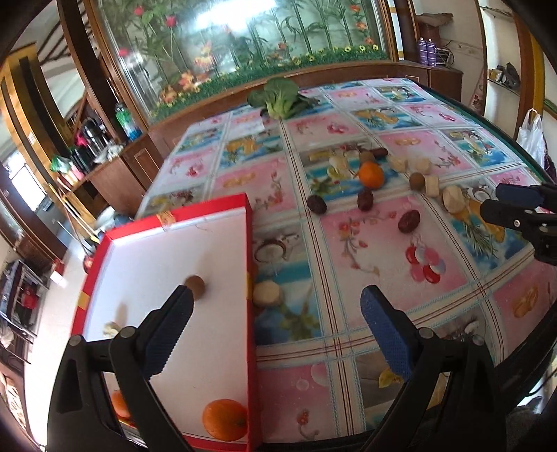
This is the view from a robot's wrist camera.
distance from camera to the point at (x=213, y=156):
40.4 cm
estimated 3D distance, the pale scrap at pixel (x=111, y=329) to the pale chunk at pixel (x=266, y=294):
17.7 cm
camera-to-red box at pixel (x=249, y=264) distance:
18.6 cm
far object the point at (x=267, y=260) vs the point at (x=277, y=296):
the point at (x=267, y=260)
which nearer the pale scrap at pixel (x=111, y=329) vs the point at (x=120, y=186):
the pale scrap at pixel (x=111, y=329)
the pale chunk at pixel (x=266, y=294) observed depth:
17.0 cm
